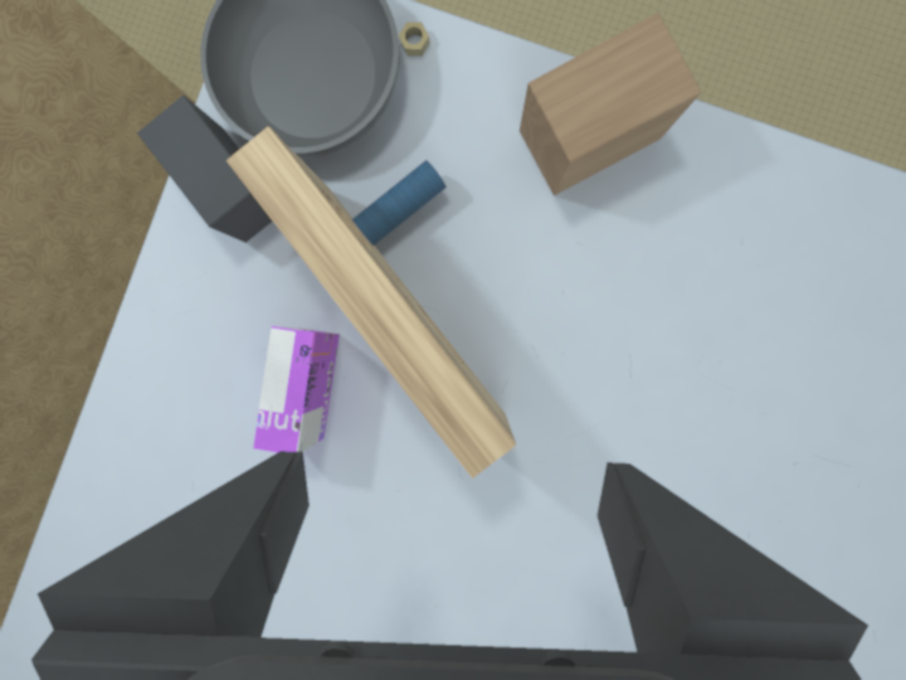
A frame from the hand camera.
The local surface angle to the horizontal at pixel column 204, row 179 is 0 deg.
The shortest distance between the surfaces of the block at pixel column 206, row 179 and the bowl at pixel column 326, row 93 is 0.7 centimetres.
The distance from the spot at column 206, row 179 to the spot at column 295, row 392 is 12.4 centimetres.
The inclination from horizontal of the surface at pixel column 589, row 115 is 0 deg.
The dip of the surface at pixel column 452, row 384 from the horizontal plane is 0 deg.
